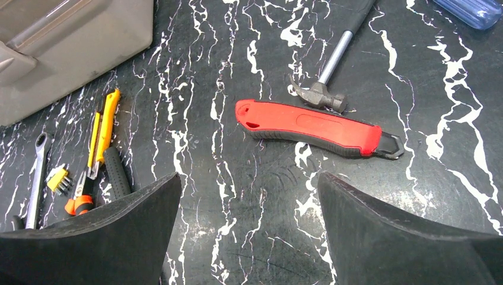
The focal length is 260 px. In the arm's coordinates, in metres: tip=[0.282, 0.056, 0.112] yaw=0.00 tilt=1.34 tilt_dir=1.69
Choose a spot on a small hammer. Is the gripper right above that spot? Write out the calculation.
Small hammer: at (317, 94)
Going straight down, the gripper lands at: (291, 207)
Offset right in the image ≈ 0.039 m
Offset up in the image ≈ 0.100 m
Image right, in the arm's axes = (cos(yaw), sin(yaw)) = (cos(0.00), sin(0.00)) = (1.000, 0.000)
Image up, in the arm's axes = (-sin(yaw), cos(yaw)) = (0.000, 1.000)
Move = offset right × image right + offset up × image up = 0.039 × (1.000, 0.000) + 0.100 × (0.000, 1.000) = (0.039, 0.100) m
Target = tip + move = (0.282, 0.056) + (0.039, 0.100) = (0.321, 0.156) m
Length of the move = √(0.039² + 0.100²) = 0.107 m
Lined up (within 0.02 m)? 0.107 ≥ 0.02, so no
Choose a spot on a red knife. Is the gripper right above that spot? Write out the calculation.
Red knife: at (308, 127)
Going straight down, the gripper lands at: (291, 207)
Offset right in the image ≈ 0.028 m
Offset up in the image ≈ 0.065 m
Image right, in the arm's axes = (cos(yaw), sin(yaw)) = (cos(0.00), sin(0.00)) = (1.000, 0.000)
Image up, in the arm's axes = (-sin(yaw), cos(yaw)) = (0.000, 1.000)
Move = offset right × image right + offset up × image up = 0.028 × (1.000, 0.000) + 0.065 × (0.000, 1.000) = (0.028, 0.065) m
Target = tip + move = (0.282, 0.056) + (0.028, 0.065) = (0.310, 0.121) m
Length of the move = √(0.028² + 0.065²) = 0.071 m
Lined up (within 0.02 m)? 0.071 ≥ 0.02, so no
